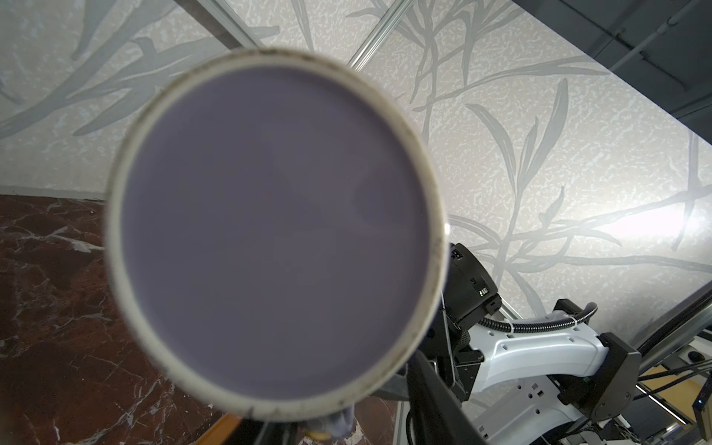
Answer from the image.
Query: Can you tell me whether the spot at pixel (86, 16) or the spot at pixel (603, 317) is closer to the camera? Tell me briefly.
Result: The spot at pixel (86, 16), I think.
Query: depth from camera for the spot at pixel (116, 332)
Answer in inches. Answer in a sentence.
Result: It's 13.1 in away.
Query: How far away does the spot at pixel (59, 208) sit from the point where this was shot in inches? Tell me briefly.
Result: Approximately 15.5 in.
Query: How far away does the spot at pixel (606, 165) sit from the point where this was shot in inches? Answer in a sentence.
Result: I'd say 24.4 in.
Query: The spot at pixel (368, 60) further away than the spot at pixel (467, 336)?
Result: Yep
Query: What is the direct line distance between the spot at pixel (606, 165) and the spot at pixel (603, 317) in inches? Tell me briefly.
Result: About 14.1 in.
